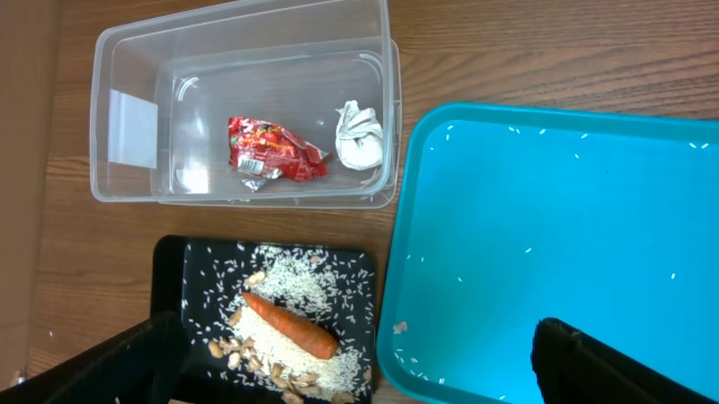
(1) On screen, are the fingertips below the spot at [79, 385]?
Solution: No.
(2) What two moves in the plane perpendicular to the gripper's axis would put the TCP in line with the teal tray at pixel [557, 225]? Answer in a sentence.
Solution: To center the teal tray at pixel [557, 225] on the tool axis, the gripper moves 191 millimeters to the right and 101 millimeters down.
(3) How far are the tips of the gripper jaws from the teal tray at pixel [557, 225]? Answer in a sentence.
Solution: That's about 320 millimeters.
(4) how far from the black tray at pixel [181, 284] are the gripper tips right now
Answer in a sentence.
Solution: It measures 431 millimeters.
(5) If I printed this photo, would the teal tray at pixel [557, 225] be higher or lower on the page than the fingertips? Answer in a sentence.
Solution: In the photo, the teal tray at pixel [557, 225] appears higher than the fingertips.
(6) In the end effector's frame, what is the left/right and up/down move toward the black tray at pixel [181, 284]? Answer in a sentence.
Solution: Go 225 millimeters to the left and 221 millimeters down.
